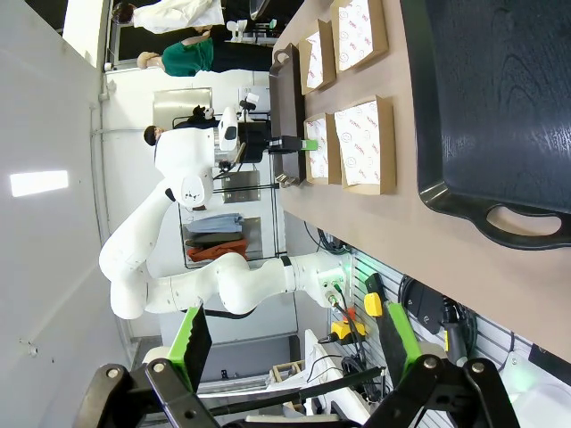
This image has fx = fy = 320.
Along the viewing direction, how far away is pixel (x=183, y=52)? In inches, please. I'd say 92.6 inches.
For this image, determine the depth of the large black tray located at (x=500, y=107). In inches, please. The large black tray located at (x=500, y=107) sits about 9.7 inches away.
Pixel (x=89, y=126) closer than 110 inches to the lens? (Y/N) N
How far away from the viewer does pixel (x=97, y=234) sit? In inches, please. Approximately 136.8 inches.
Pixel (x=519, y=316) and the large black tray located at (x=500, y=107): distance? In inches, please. I'd say 8.0 inches.
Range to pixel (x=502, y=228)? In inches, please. It's roughly 10.2 inches from the lens.
